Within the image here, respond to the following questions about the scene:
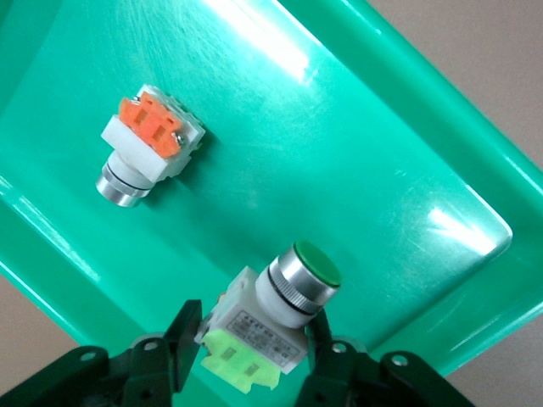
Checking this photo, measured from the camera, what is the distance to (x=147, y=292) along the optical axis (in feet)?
0.719

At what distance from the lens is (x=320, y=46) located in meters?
0.162

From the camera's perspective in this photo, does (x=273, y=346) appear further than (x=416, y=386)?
Yes

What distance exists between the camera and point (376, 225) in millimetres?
179

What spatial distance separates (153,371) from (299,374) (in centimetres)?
14.4

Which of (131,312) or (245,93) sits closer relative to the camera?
(245,93)

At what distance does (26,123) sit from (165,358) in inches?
7.28

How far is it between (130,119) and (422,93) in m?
0.136

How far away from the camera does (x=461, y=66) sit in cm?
15.4

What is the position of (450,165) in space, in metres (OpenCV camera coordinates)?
(0.089, -0.021, 0.165)

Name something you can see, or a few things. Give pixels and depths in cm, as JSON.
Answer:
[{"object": "orange block", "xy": [148, 148], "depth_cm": 15.9}, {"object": "green tray", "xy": [356, 144], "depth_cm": 17.1}]

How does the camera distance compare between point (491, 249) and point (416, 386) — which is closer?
point (416, 386)

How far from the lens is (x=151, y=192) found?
199 mm

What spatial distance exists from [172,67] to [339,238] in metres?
0.132

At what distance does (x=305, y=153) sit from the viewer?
177 millimetres

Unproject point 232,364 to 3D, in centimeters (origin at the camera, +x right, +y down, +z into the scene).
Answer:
(-1.7, 6.4, 13.3)

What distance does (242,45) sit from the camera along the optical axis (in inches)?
6.65

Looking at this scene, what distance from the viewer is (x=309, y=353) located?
5.06 inches
